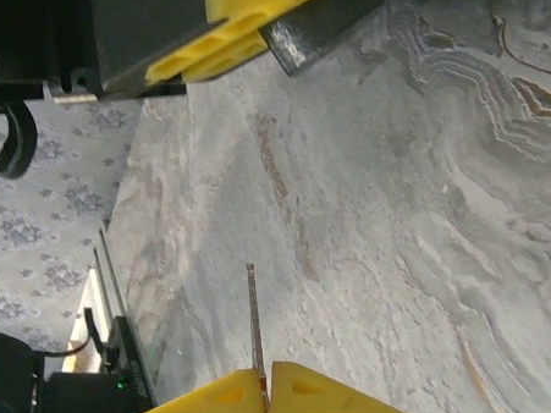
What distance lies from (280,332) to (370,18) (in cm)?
15.2

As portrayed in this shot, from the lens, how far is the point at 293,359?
214mm

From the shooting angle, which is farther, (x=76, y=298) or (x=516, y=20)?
(x=76, y=298)

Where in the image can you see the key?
(253, 321)

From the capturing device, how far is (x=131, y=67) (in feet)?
0.386

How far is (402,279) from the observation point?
17.0cm

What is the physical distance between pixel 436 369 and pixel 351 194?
79mm

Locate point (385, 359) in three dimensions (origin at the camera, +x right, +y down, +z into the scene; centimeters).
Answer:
(3.9, 5.4, 16.9)

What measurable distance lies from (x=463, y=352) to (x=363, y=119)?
104 millimetres

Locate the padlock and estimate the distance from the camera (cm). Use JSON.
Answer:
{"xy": [321, 26], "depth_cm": 12.3}

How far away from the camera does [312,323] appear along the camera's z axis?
0.208 metres

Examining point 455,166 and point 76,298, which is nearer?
point 455,166

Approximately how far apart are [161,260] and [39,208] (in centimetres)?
29.5

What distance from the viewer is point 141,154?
52.4 centimetres

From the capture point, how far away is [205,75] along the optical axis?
0.509 feet

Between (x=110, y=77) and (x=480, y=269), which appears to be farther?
(x=480, y=269)

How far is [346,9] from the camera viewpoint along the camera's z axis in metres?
0.122

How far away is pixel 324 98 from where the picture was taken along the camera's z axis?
235 mm

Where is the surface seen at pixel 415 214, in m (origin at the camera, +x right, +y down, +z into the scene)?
(0.050, 0.003, 0.171)
